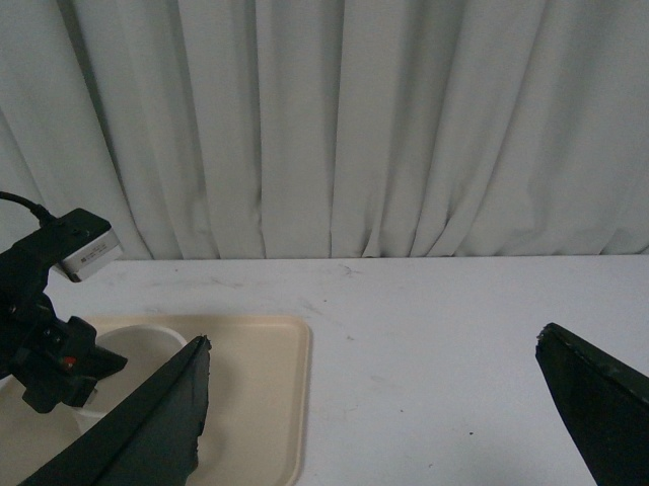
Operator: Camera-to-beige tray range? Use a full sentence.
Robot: In camera coordinates, the beige tray has a depth of 36.9 centimeters.
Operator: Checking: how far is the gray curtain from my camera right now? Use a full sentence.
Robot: Looking through the camera, the gray curtain is about 49.5 centimeters away.
